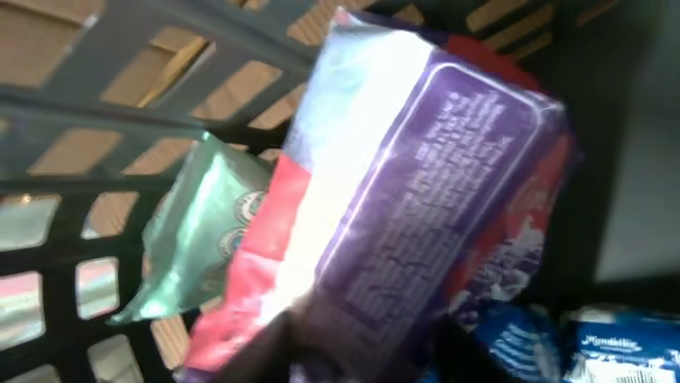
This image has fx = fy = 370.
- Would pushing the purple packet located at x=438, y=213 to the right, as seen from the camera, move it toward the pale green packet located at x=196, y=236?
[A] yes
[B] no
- B
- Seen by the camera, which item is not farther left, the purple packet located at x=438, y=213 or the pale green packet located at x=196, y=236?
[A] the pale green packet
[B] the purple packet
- B
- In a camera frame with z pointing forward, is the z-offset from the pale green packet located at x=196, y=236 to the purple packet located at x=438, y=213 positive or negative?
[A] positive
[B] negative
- B
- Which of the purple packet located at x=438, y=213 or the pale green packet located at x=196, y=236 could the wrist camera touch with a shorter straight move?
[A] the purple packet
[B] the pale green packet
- A
